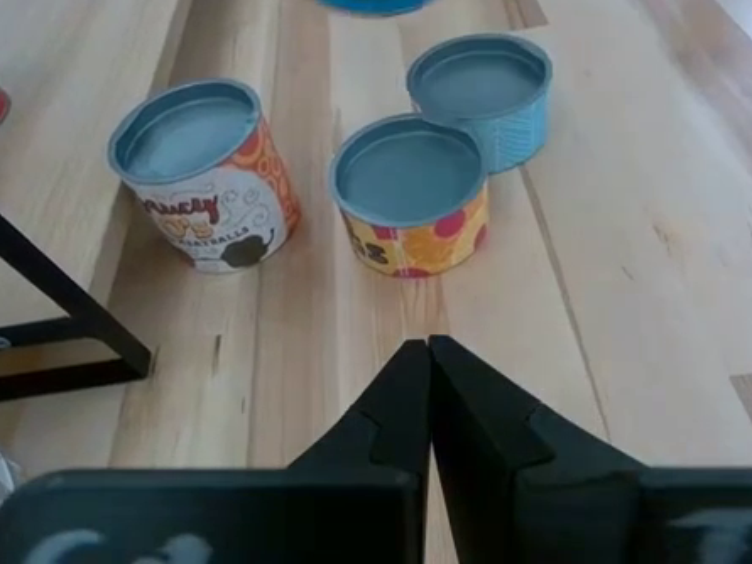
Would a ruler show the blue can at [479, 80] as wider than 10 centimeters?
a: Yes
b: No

b

